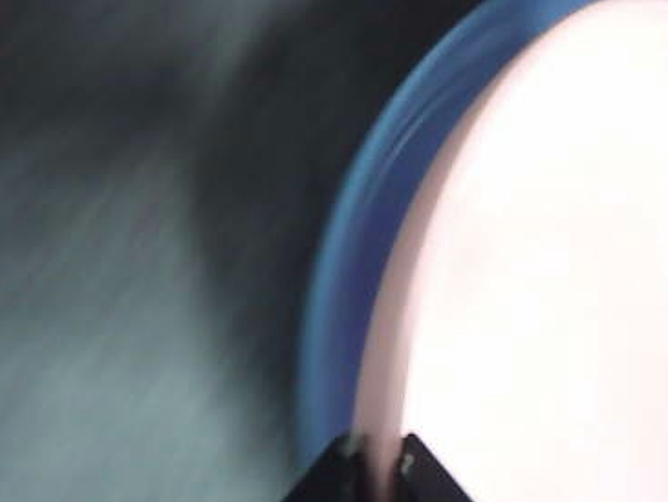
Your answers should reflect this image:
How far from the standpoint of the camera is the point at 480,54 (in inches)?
8.88

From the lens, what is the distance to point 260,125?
0.652 feet

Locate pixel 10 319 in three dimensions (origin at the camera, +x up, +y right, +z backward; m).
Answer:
(-0.014, -0.065, -0.171)

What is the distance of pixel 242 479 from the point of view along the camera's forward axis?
0.668 ft

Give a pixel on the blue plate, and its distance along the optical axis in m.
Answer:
[383, 224], 0.190 m

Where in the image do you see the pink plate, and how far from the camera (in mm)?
[637, 354], 204 mm

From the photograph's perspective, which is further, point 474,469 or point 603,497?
point 603,497

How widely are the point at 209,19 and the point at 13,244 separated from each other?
2.57 inches

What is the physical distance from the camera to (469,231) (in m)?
0.164

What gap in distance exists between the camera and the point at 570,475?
0.609 feet

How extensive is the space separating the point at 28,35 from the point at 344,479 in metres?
0.114

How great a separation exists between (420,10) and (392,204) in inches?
2.46

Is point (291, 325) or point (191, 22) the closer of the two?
point (191, 22)

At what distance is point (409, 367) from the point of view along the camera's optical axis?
11.8 cm

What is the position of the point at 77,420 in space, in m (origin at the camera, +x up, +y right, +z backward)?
(-0.036, -0.054, -0.180)

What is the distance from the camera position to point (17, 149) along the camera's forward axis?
170mm

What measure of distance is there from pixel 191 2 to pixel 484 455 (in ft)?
0.381

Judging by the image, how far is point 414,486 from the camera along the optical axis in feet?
0.336

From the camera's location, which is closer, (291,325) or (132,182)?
(132,182)
